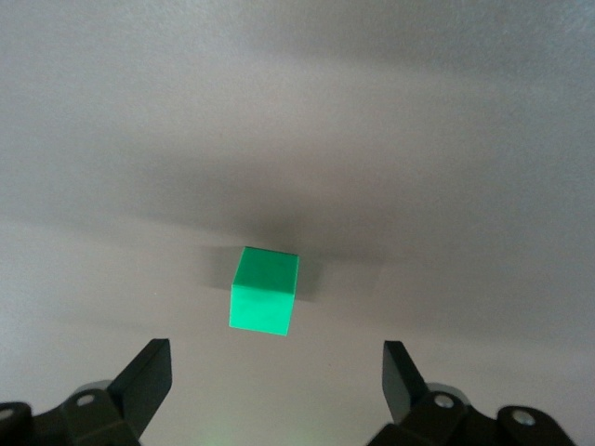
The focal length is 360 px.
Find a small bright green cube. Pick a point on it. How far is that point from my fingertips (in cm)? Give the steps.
Where the fingertips would meet: pixel (277, 362), depth ≈ 16.4 cm
Small bright green cube: pixel (263, 288), depth ≈ 19.8 cm
Forward = object depth - fingertip depth = 19.8 - 16.4 = 3.4 cm
Right of the fingertips ≈ -1.0 cm
Down from the fingertips ≈ -2.8 cm
Distance = √(forward² + right² + down²) = √(3.4² + (-1.0)² + (-2.8)²) = 4.5 cm
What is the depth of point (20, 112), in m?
0.183
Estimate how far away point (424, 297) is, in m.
0.232
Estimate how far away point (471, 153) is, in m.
0.175
